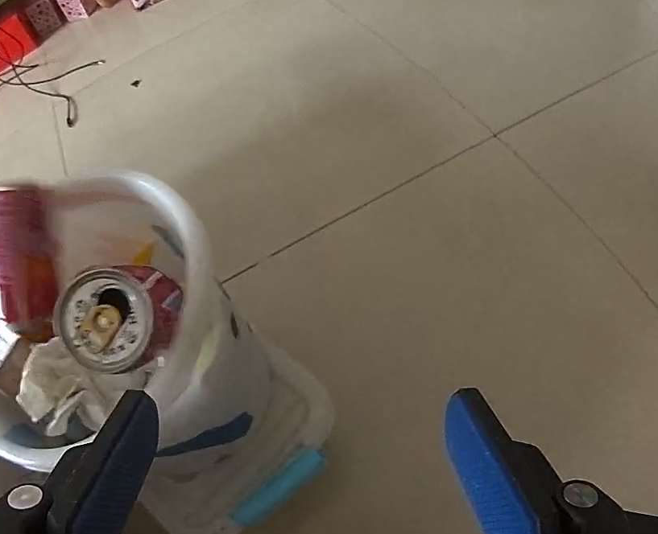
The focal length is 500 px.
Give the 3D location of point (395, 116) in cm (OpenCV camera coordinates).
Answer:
(9.9, -22.3, 70.7)

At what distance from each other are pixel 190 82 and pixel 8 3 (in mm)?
648

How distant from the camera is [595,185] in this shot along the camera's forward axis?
60.7 cm

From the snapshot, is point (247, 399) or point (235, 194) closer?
point (247, 399)

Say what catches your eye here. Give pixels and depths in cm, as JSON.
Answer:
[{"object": "red can", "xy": [106, 319], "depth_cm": 22.3}]

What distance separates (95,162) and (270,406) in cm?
57.8

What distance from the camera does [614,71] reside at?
2.348ft

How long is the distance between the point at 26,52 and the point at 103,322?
1173mm

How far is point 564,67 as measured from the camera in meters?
0.73

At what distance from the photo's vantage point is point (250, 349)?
0.34 m

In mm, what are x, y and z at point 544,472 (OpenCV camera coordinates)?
(40, 37, 79)

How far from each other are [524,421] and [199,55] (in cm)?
81.7

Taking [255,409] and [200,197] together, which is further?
[200,197]

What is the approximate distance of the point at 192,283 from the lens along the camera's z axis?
0.24 m

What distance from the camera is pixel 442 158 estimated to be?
0.66m

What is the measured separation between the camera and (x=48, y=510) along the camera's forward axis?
0.06m

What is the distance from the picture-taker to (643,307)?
1.688 feet

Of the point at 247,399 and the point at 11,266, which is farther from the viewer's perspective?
the point at 247,399
